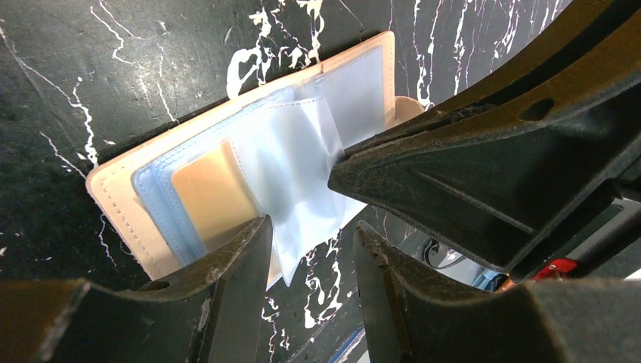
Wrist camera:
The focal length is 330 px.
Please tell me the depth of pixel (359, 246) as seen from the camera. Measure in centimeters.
12.7

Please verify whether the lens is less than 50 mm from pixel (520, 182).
no

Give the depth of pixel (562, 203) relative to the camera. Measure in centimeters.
10.5

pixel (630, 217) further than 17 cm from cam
no

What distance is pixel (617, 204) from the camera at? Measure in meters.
0.094

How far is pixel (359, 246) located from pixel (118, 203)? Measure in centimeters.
8.6

